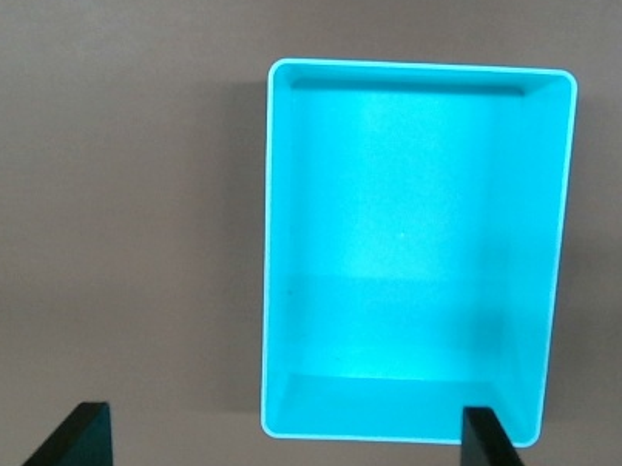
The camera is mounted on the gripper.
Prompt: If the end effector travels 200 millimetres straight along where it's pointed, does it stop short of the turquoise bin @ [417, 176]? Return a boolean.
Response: True

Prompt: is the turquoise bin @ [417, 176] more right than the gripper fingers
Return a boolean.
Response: True

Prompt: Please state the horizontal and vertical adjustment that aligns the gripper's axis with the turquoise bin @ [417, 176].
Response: Right: 96 millimetres and up: 36 millimetres

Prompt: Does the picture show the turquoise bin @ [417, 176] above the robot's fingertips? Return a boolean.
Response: True

